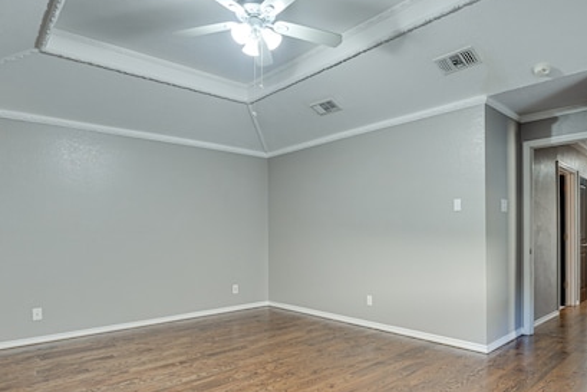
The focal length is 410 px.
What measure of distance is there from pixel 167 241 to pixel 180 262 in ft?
0.98

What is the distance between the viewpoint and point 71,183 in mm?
4525

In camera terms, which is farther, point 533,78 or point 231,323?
point 231,323

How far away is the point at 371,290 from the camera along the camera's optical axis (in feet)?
14.7

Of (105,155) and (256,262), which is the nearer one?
(105,155)

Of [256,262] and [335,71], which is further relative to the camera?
[256,262]

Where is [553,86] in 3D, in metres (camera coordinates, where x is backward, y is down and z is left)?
(-3.32, -0.91, -2.19)

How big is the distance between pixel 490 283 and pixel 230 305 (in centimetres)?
342

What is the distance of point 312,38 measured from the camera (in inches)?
110

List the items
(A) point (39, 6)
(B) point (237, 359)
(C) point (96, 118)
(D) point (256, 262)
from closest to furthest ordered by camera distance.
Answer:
(A) point (39, 6)
(B) point (237, 359)
(C) point (96, 118)
(D) point (256, 262)

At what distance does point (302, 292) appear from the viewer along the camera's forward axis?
5.40 m

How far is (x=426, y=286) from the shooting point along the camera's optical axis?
3.91 m

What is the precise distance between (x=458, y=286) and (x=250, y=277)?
3.09 meters

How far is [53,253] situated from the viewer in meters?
4.35

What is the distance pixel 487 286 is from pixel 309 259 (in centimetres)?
242

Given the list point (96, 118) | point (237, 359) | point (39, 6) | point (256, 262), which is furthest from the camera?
point (256, 262)

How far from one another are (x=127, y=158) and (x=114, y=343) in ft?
6.75

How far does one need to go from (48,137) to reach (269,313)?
10.4 feet

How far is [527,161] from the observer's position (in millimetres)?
4121

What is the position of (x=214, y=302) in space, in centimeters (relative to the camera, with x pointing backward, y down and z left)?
(-538, 142, 103)

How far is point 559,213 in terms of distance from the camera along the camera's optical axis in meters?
5.04

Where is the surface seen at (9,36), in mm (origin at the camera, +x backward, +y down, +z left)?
(-3259, -1111, 2005)

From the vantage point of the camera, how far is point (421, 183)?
406cm
